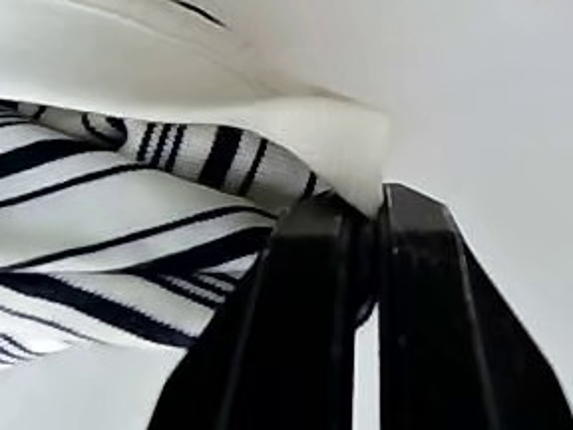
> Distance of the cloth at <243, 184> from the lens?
10.7 cm
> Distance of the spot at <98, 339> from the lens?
10.7 cm
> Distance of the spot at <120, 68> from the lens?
11.5 cm
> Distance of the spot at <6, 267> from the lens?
11.2 cm
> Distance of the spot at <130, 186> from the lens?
10.9 cm
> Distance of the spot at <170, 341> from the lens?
10.2 cm
